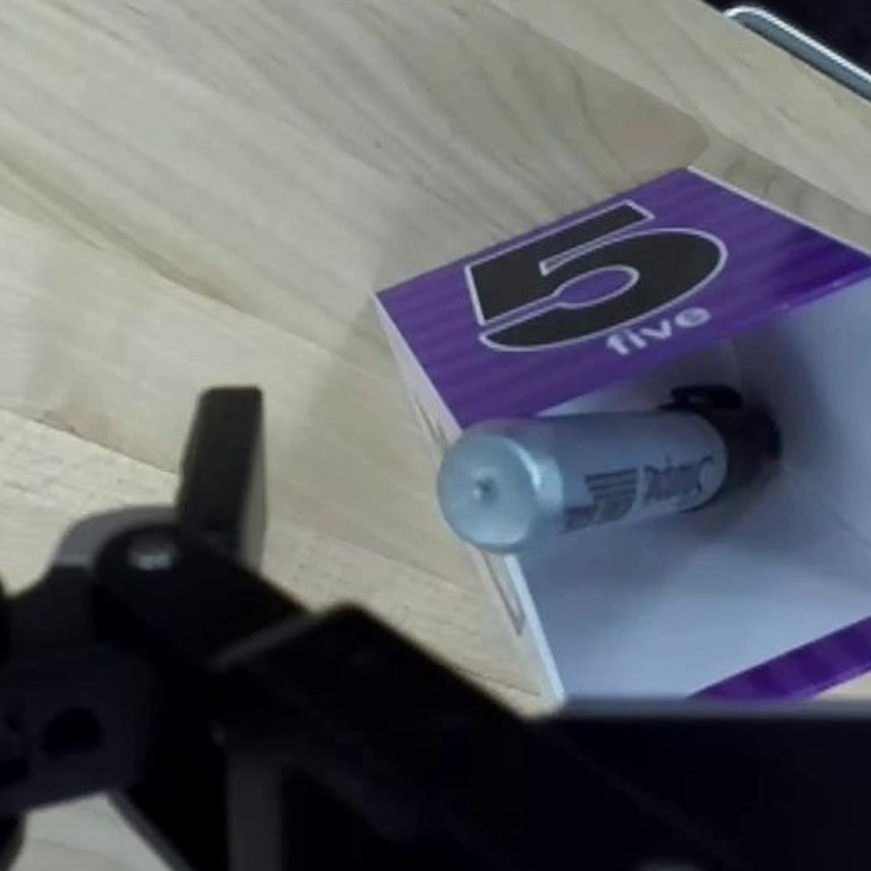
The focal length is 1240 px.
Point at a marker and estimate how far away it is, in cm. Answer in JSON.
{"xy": [553, 475], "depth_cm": 18.4}
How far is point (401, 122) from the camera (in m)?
0.270
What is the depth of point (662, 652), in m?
0.253
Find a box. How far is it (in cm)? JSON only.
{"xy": [673, 290], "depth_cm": 22.8}
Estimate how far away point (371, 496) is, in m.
0.295
